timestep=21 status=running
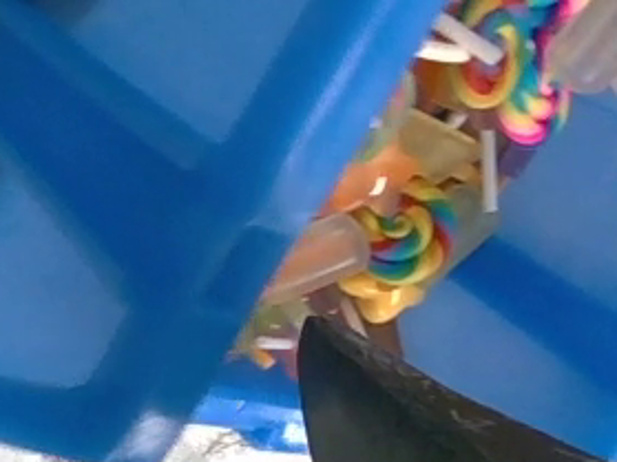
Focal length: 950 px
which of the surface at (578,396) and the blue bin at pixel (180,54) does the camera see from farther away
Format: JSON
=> {"estimate": "surface at (578,396)"}
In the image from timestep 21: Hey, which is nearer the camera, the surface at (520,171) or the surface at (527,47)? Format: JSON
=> {"estimate": "surface at (527,47)"}
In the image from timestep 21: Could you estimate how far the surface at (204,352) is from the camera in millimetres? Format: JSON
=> {"estimate_mm": 121}
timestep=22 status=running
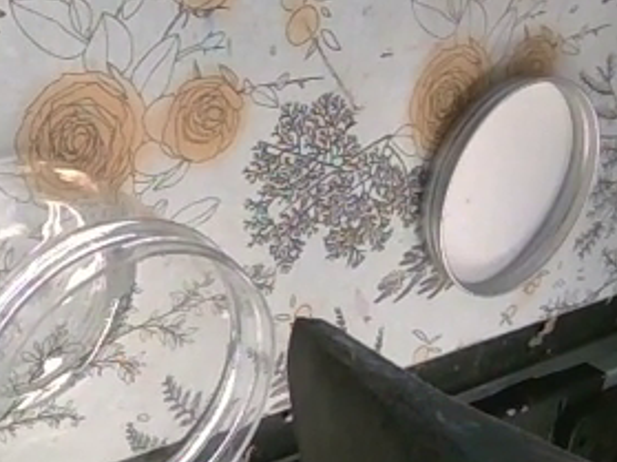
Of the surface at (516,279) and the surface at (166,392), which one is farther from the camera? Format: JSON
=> {"estimate": "surface at (516,279)"}
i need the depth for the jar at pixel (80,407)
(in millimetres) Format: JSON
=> {"estimate_mm": 288}
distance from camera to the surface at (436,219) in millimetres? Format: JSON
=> {"estimate_mm": 358}
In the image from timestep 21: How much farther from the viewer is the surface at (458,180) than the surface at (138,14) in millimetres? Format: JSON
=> {"estimate_mm": 97}
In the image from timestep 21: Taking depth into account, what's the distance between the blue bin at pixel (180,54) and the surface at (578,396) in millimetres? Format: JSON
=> {"estimate_mm": 143}
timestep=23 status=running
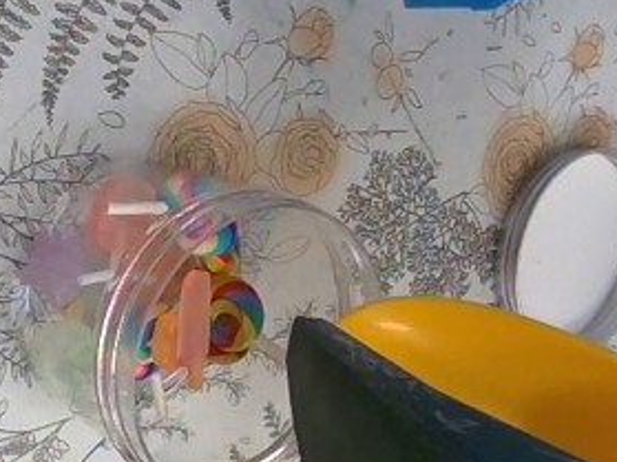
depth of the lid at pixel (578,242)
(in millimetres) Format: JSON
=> {"estimate_mm": 424}
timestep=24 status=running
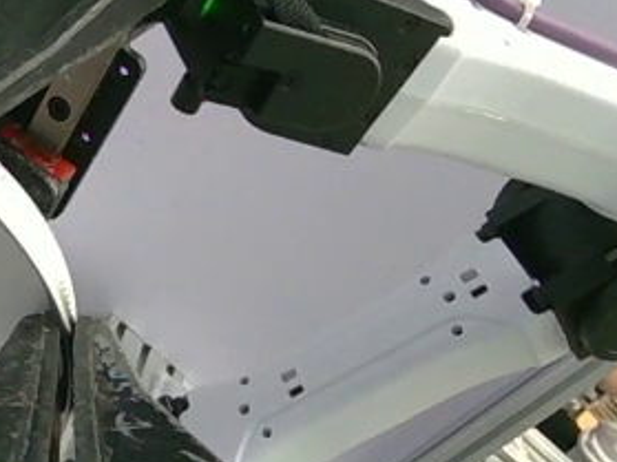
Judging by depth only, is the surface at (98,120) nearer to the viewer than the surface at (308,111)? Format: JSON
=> {"estimate": true}
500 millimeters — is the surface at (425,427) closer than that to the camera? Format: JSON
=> {"estimate": false}
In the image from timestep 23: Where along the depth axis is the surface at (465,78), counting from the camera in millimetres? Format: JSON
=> {"estimate_mm": 367}
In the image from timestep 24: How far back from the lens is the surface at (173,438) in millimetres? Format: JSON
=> {"estimate_mm": 93}
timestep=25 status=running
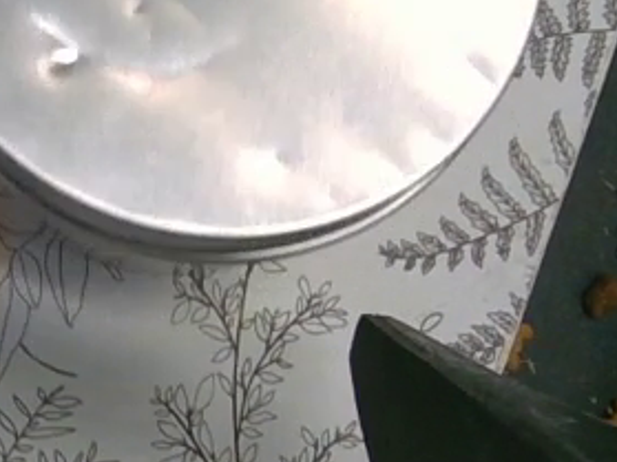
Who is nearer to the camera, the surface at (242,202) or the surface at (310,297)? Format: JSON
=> {"estimate": "surface at (242,202)"}
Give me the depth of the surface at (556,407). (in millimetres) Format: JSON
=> {"estimate_mm": 113}
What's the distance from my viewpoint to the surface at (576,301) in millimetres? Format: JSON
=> {"estimate_mm": 211}
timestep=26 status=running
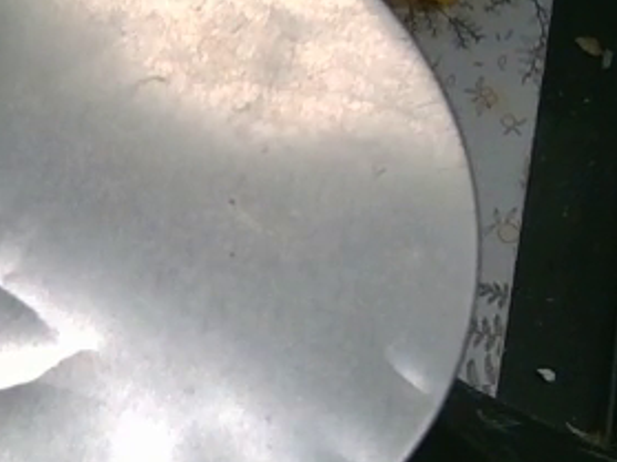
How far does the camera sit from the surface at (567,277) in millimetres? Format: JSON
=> {"estimate_mm": 401}
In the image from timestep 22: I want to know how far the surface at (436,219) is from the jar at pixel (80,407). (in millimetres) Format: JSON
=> {"estimate_mm": 146}
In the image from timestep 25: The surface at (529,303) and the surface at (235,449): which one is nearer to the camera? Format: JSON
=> {"estimate": "surface at (235,449)"}
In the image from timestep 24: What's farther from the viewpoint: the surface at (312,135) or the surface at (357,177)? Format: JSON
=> {"estimate": "surface at (357,177)"}
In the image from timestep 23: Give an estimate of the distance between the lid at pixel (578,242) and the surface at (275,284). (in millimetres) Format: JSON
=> {"estimate_mm": 155}
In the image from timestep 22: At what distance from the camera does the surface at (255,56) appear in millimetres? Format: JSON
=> {"estimate_mm": 286}
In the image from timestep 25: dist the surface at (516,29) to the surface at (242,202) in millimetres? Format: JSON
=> {"estimate_mm": 40}
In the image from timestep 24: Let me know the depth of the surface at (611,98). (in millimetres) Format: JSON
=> {"estimate_mm": 404}
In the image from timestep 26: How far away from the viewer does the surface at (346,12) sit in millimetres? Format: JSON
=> {"estimate_mm": 104}
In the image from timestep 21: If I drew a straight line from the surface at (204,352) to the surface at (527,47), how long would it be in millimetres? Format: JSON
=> {"estimate_mm": 118}
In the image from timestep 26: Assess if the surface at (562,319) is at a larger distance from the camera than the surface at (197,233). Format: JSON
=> {"estimate": true}
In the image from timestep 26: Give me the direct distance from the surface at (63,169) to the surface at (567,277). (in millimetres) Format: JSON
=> {"estimate_mm": 334}
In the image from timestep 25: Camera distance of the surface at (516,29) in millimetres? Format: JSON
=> {"estimate_mm": 125}
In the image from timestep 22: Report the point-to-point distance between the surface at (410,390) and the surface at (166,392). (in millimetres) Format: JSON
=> {"estimate_mm": 208}
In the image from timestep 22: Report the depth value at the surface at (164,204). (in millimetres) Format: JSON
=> {"estimate_mm": 283}
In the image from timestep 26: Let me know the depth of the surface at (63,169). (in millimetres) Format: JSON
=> {"estimate_mm": 90}
